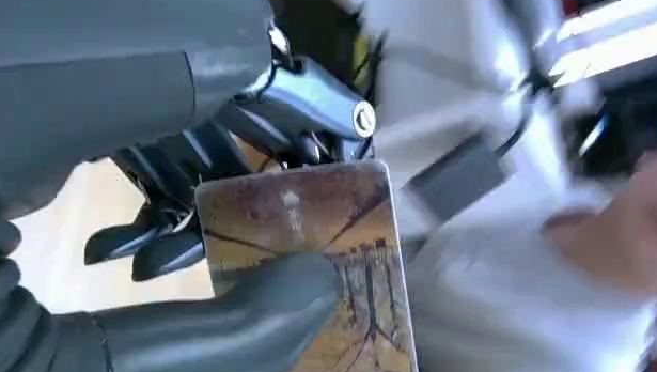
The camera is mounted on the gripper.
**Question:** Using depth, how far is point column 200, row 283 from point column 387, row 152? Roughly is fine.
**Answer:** The Euclidean distance from point column 200, row 283 to point column 387, row 152 measures 8 in.

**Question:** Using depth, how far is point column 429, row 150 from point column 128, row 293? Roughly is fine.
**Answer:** The Euclidean distance from point column 429, row 150 to point column 128, row 293 measures 11 in.

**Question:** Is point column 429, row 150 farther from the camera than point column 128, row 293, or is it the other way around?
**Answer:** Of point column 429, row 150 and point column 128, row 293, the one sitting further away is point column 429, row 150.

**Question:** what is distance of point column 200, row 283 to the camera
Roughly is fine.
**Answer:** In camera coordinates, point column 200, row 283 has a depth of 15 in.

